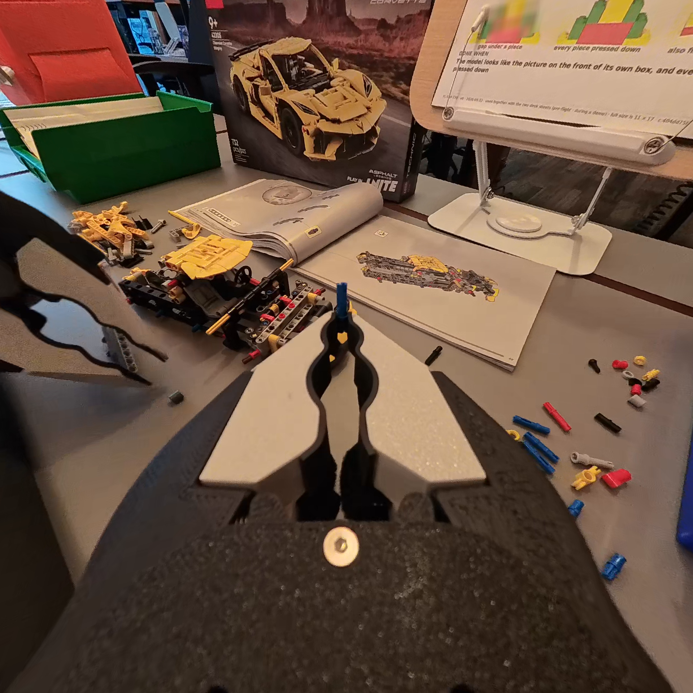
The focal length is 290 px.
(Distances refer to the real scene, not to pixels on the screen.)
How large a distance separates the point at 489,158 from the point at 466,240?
2302 millimetres

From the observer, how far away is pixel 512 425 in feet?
0.719

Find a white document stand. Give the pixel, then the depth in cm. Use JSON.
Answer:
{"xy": [525, 225], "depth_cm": 41.6}

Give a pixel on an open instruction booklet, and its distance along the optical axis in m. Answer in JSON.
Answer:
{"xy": [431, 285], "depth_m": 0.333}

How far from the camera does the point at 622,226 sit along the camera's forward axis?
74.91 inches

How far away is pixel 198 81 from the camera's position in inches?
38.21

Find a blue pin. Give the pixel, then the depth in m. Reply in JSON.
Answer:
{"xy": [341, 298], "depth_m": 0.131}

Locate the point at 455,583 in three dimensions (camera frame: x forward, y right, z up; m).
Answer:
(0.045, 0.017, -0.037)

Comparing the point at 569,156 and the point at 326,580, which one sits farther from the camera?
the point at 569,156

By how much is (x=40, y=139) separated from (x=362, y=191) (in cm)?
44.8

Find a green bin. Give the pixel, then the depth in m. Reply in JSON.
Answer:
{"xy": [123, 150], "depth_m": 0.472}

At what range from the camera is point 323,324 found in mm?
121

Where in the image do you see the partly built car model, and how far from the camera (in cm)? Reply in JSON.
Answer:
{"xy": [225, 292], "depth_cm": 28.3}

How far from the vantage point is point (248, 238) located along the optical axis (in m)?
0.388

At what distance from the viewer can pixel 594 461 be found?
195 millimetres

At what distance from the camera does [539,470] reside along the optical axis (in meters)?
0.066

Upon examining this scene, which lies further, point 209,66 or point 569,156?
point 209,66

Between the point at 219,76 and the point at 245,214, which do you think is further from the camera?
the point at 219,76

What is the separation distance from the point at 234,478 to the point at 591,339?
0.339 meters

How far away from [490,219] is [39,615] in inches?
22.18

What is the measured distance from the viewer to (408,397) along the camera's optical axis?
85mm

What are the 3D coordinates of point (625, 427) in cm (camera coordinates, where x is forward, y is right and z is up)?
(21.8, 20.9, -6.1)
